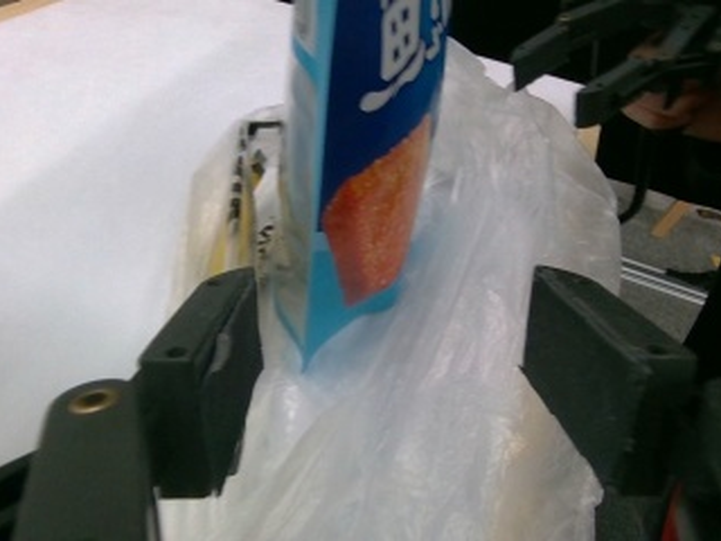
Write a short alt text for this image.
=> Black gripper fingers around a plastic bag and a blue package.
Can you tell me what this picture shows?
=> A blue package with an orange picture on it stands in or against a translucent white plastic bag on a white surface, with black gripper fingers on both sides.
For this image, determine the depth of point (215, 433).
=> 2.9 inches
how far is point (613, 327) from the pouch at (366, 145) in real life
=> 4.1 inches
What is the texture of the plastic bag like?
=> Wrinkled and slightly shiny
How far apart are point (212, 253) and point (577, 208) in real space, point to point?
=> 8.3 inches
